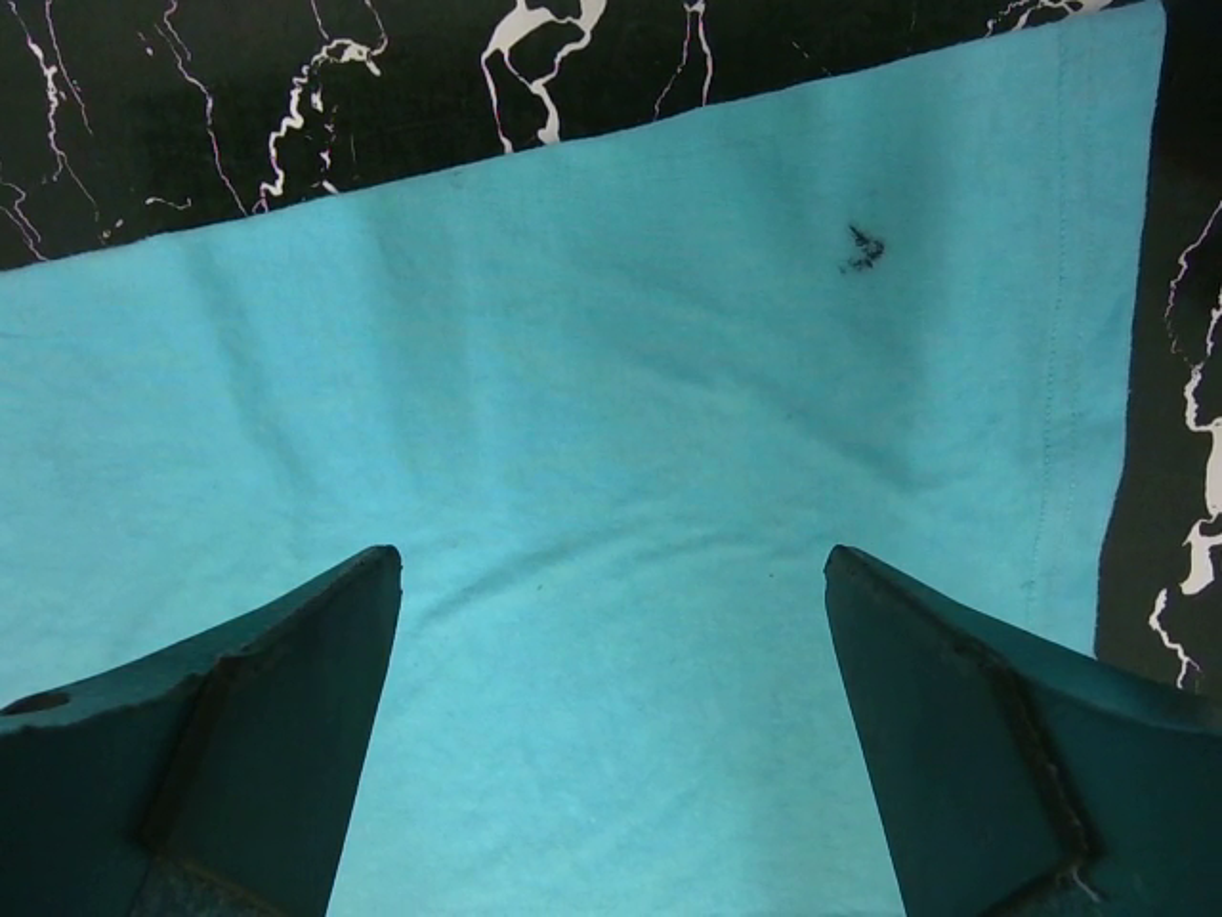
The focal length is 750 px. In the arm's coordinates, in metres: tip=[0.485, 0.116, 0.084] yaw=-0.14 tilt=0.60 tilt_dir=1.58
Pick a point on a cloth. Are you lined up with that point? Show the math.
Cloth: pixel (617, 373)
Where the gripper would land, going straight down: (638, 468)
Gap right in the image ≈ -0.006 m
Gap up in the image ≈ 0.027 m
Image right, in the arm's axes = (cos(yaw), sin(yaw)) = (cos(-0.14), sin(-0.14)) = (0.990, -0.140)
Image up, in the arm's axes = (-sin(yaw), cos(yaw)) = (0.140, 0.990)
Move = gap right × image right + gap up × image up = -0.006 × (0.990, -0.140) + 0.027 × (0.140, 0.990) = (-0.002, 0.028) m
Target = tip + move = (0.485, 0.116) + (-0.002, 0.028) = (0.483, 0.144) m
Length of the move = √((-0.002)² + 0.028²) = 0.028 m
Lined up (within 0.02 m)? 0.028 ≥ 0.02, so no
